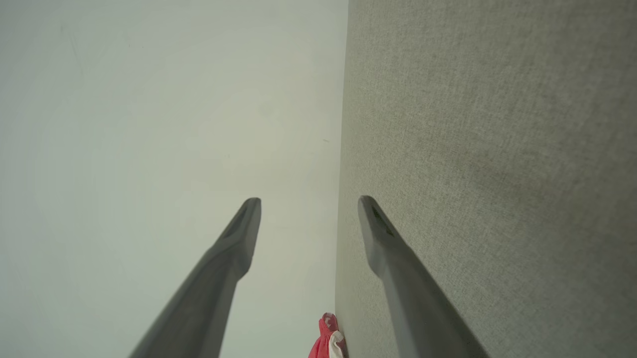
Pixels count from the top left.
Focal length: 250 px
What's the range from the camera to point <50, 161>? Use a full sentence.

The z-distance from the camera to point <50, 161> is 49.9 cm.

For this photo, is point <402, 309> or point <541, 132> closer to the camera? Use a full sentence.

Between point <402, 309> and point <541, 132>, the one closer to the camera is point <402, 309>.

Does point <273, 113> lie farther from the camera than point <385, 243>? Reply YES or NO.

YES

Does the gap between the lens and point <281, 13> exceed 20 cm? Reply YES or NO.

YES

